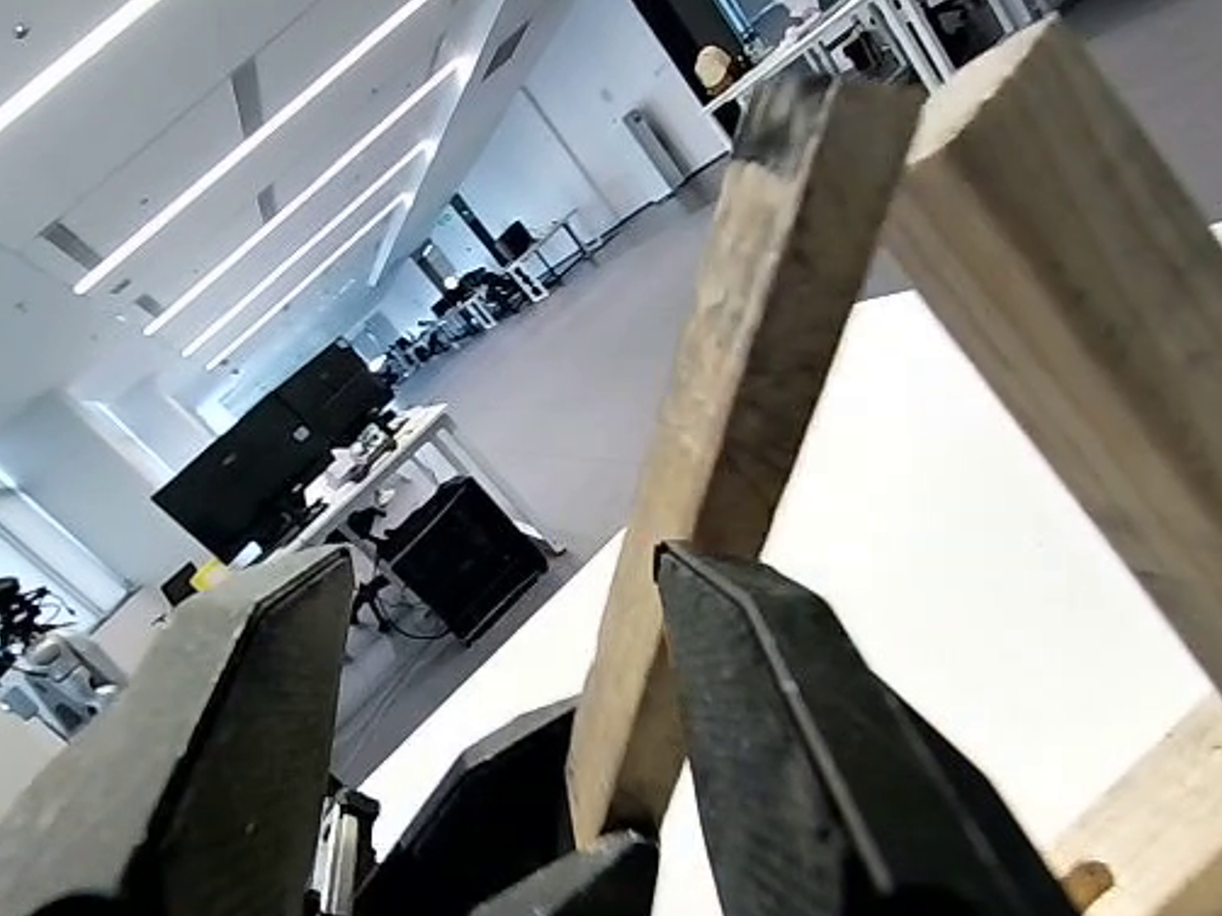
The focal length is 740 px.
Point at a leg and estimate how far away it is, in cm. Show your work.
Pixel: (727, 428)
Opposite edges: (601, 832), (843, 78)
Apparent span = √((843 - 601)² + (832 - 78)²) = 792 px
Physical span ≈ 10.4 cm
Distance from the camera = focal length · physical span / apparent span = 740 · 10.4 / 792 = 9.7 cm
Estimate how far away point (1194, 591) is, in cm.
10.7
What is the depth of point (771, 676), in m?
0.066
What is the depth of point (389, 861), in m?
0.174
